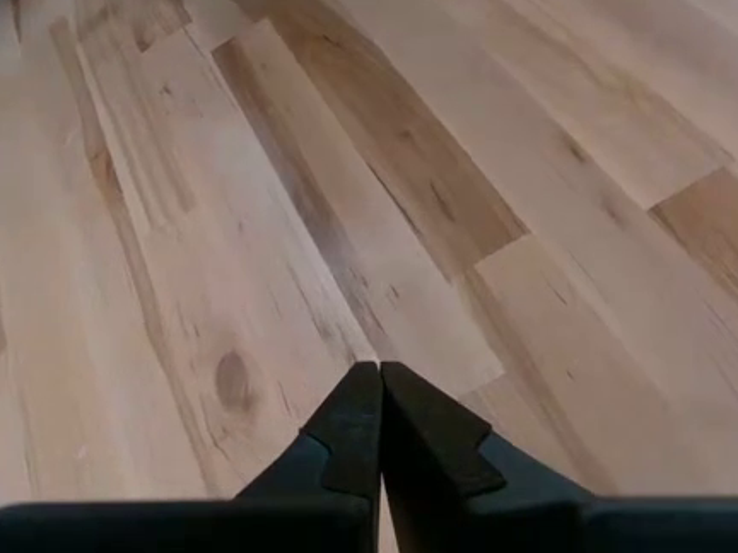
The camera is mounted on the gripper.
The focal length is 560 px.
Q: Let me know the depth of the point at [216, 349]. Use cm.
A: 26.6
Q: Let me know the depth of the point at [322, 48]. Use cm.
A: 33.8
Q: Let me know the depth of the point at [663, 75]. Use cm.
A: 27.4
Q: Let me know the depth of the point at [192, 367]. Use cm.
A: 26.4
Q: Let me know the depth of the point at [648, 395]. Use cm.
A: 21.5
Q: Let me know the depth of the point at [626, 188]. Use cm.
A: 25.3
